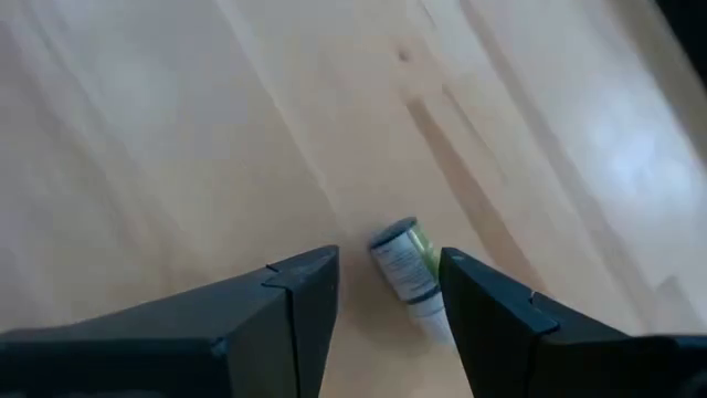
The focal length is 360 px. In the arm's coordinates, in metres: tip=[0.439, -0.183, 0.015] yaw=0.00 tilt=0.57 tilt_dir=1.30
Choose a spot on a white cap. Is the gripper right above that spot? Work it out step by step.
White cap: at (428, 314)
Where the gripper would land: (392, 262)
Error right in the picture ≈ 0.013 m
Error up in the picture ≈ -0.016 m
Picture right, in the arm's axes = (cos(yaw), sin(yaw)) = (cos(0.00), sin(0.00)) = (1.000, 0.000)
Picture up, in the arm's axes = (-sin(yaw), cos(yaw)) = (0.000, 1.000)
Move = error right · picture right + error up · picture up = 0.013 · (1.000, 0.000) + (-0.016) · (0.000, 1.000) = (0.013, -0.016) m
New position = tip + move = (0.439, -0.183) + (0.013, -0.016) = (0.452, -0.199) m
Distance to move = √(0.013² + (-0.016)²) = 0.021 m
Lined up (within 0.02 m)? 0.021 ≥ 0.02, so no
